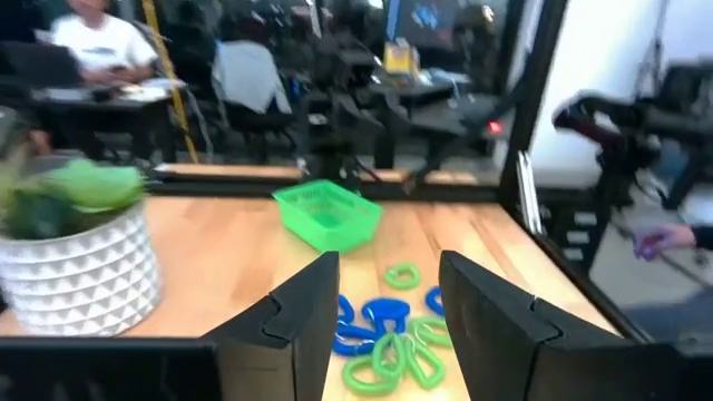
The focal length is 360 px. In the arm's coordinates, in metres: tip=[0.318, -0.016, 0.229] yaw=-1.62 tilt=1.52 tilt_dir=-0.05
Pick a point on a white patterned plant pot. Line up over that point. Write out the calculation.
White patterned plant pot: at (80, 280)
Going straight down, the gripper lands: below the picture
Offset right in the picture ~ -0.267 m
Offset up in the picture ~ 0.187 m
Picture right, in the arm's axes = (cos(yaw), sin(yaw)) = (cos(-1.62), sin(-1.62)) = (-0.049, -0.999)
Picture up, in the arm's axes = (-sin(yaw), cos(yaw)) = (0.999, -0.049)
Move = offset right * picture right + offset up * picture up = -0.267 * (-0.049, -0.999) + 0.187 * (0.999, -0.049) = (0.200, 0.258) m
New position = tip + move = (0.318, -0.016) + (0.200, 0.258) = (0.518, 0.242) m
Distance to move = sqrt(0.200**2 + 0.258**2) = 0.326 m
Lined up already (within 0.02 m)? 0.326 >= 0.02, so no
